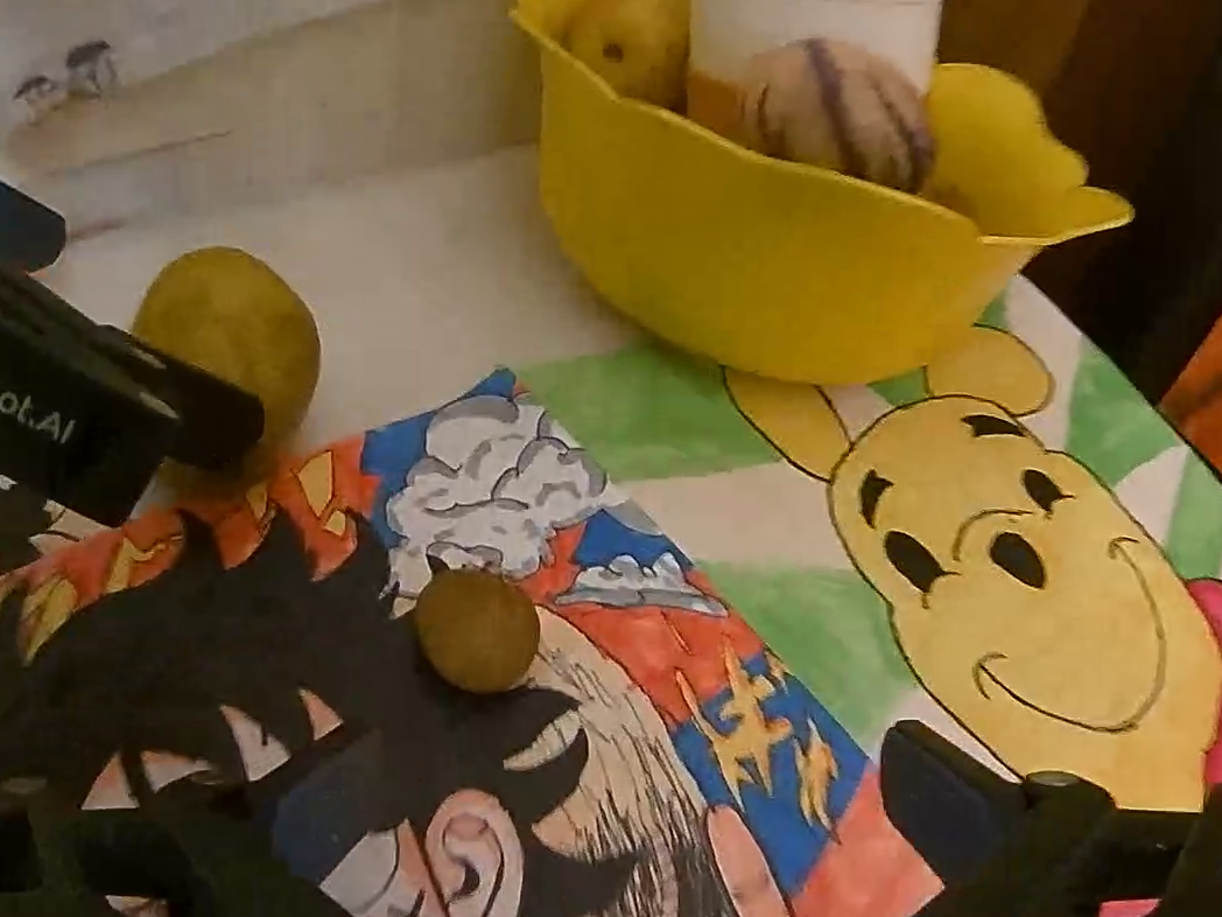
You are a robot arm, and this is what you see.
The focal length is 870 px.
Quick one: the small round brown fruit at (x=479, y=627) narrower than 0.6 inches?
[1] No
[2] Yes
1
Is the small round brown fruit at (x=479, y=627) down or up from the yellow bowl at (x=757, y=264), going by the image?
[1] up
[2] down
2
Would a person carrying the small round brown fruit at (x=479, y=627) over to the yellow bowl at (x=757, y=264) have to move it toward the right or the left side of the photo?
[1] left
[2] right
2
